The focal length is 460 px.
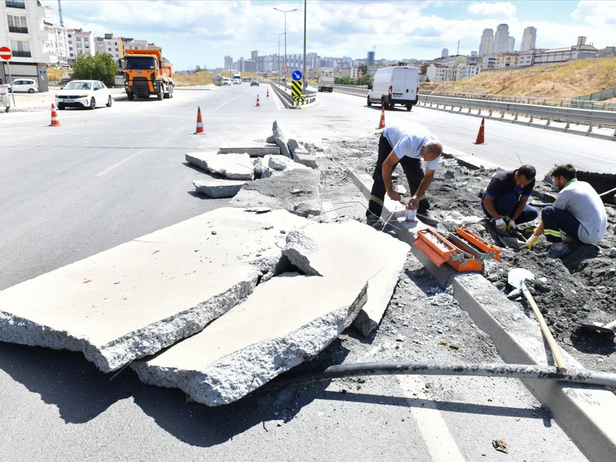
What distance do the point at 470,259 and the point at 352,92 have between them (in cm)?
6100

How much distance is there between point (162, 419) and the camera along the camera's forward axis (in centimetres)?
267

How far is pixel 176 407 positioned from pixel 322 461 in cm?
94

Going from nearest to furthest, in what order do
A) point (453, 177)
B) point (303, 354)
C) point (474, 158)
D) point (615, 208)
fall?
point (303, 354)
point (615, 208)
point (453, 177)
point (474, 158)

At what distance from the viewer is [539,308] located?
12.9ft

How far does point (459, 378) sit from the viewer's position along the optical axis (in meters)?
3.13

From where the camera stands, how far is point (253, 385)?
8.58 ft

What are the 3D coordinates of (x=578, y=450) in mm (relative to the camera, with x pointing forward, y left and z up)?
(2522, -1491, -1207)

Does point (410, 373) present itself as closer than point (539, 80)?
Yes

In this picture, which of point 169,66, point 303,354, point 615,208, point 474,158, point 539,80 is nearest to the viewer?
point 303,354

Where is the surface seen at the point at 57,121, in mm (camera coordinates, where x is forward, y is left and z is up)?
(18096, 9770, 4265)

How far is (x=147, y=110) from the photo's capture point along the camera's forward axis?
86.7 ft

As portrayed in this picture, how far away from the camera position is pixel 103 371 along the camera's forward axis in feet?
8.83

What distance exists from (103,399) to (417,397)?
1.95 m

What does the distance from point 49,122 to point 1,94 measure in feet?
20.8

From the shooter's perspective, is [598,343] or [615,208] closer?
[598,343]

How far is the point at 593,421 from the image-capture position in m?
2.48

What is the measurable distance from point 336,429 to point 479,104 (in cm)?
3019

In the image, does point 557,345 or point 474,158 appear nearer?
point 557,345

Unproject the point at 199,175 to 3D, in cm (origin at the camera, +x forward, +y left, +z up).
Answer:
(932, 218, 112)

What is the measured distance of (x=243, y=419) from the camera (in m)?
2.70

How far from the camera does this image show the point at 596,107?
26.1 m

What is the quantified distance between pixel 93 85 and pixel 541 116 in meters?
25.3
